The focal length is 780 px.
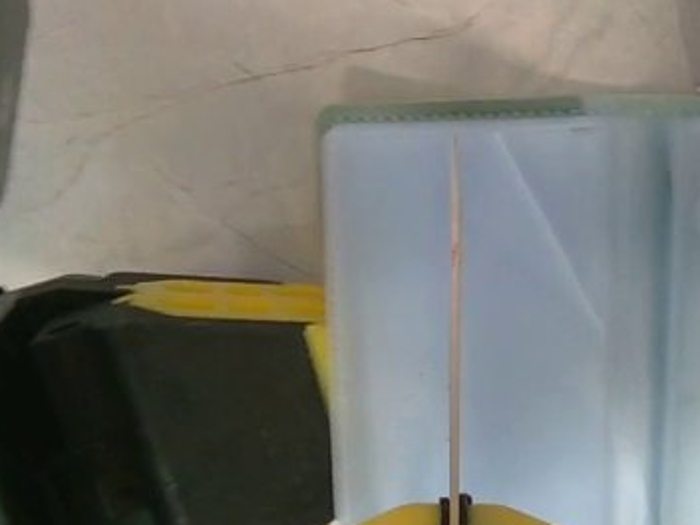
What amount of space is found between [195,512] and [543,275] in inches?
3.04

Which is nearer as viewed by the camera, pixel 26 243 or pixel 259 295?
pixel 259 295

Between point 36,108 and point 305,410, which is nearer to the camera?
point 305,410

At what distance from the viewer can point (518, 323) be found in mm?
153

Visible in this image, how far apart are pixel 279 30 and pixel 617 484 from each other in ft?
0.421

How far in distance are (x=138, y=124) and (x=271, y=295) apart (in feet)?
0.276

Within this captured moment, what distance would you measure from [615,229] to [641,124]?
2.0 centimetres

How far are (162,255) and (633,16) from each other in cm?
14.5

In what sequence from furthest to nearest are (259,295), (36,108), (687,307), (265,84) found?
(36,108), (265,84), (259,295), (687,307)

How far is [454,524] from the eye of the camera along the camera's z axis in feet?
0.264

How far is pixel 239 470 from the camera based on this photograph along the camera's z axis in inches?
5.66

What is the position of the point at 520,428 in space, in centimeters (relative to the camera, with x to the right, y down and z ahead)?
(3.5, 3.4, 15.8)

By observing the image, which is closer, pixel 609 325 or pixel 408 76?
pixel 609 325

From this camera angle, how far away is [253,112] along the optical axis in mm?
200

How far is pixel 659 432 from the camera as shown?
0.149m

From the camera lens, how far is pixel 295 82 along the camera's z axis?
7.48 inches

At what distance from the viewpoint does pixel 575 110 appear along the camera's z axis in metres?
0.150

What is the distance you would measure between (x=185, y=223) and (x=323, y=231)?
0.048m

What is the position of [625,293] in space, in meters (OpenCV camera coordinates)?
(0.053, 0.006, 0.145)

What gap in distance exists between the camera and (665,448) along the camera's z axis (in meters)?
0.150

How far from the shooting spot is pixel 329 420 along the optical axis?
0.486ft

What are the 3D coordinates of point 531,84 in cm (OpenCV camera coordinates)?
(3.7, -3.6, 15.5)

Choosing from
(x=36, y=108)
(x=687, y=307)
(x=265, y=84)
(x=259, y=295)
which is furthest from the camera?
(x=36, y=108)
